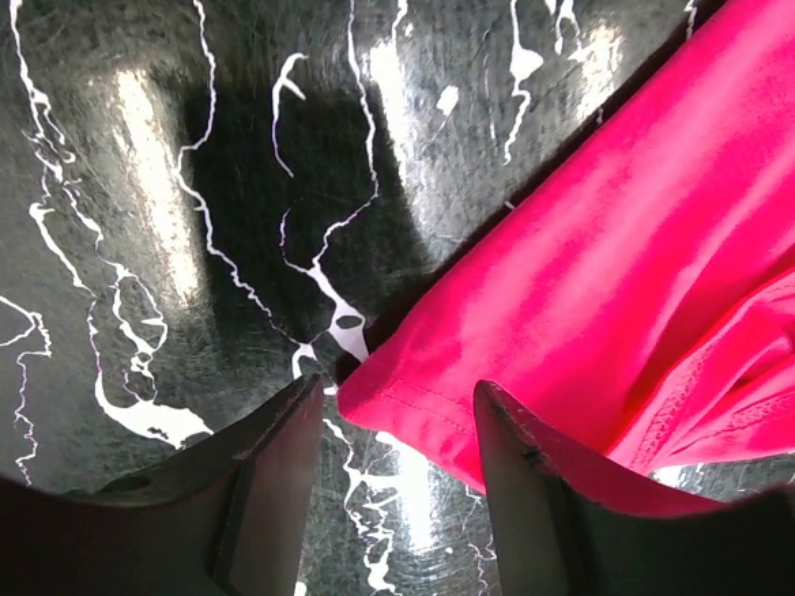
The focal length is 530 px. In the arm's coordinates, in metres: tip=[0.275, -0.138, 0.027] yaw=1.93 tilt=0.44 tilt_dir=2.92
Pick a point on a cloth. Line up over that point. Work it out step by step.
Cloth: at (652, 302)
Spot straight below the gripper: (392, 376)
Gap right in the image ≈ 0.079 m
Gap up in the image ≈ 0.017 m
Image right, in the arm's axes = (cos(yaw), sin(yaw)) = (cos(1.93), sin(1.93)) = (-0.352, 0.936)
Image up, in the arm's axes = (-sin(yaw), cos(yaw)) = (-0.936, -0.352)
Move = gap right × image right + gap up × image up = 0.079 × (-0.352, 0.936) + 0.017 × (-0.936, -0.352) = (-0.044, 0.068) m
Target = tip + move = (0.275, -0.138) + (-0.044, 0.068) = (0.231, -0.070) m
Distance to move = √((-0.044)² + 0.068²) = 0.081 m
Lined up to begin with (within 0.02 m)? 0.081 ≥ 0.02, so no
